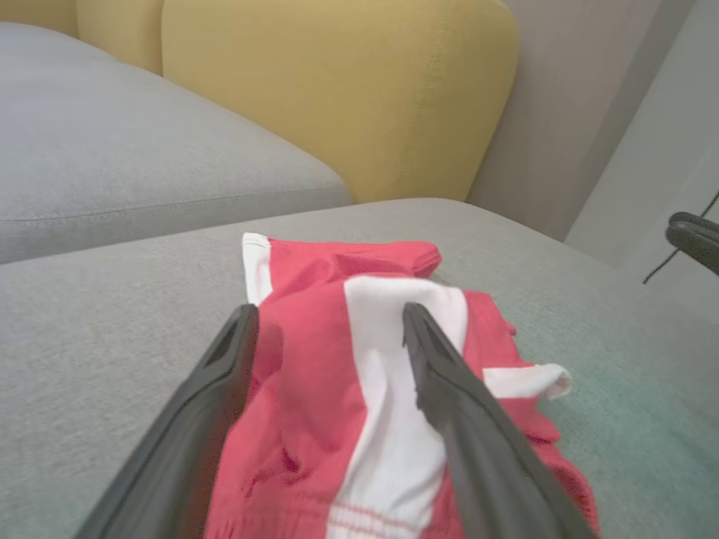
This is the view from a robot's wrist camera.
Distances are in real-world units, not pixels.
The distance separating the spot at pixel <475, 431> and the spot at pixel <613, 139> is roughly one thousand nineteen millimetres.
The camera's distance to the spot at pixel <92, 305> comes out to one hundred ninety-nine millimetres.
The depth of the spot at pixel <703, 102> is eight hundred sixteen millimetres.
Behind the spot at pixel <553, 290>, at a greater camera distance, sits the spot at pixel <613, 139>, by five hundred one millimetres.
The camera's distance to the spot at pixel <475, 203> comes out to nine hundred thirty millimetres.
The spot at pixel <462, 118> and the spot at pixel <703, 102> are five hundred sixty millimetres apart.
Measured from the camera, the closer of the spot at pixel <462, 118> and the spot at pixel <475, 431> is the spot at pixel <475, 431>.
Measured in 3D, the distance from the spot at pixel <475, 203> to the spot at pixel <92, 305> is eight hundred seventy-two millimetres.
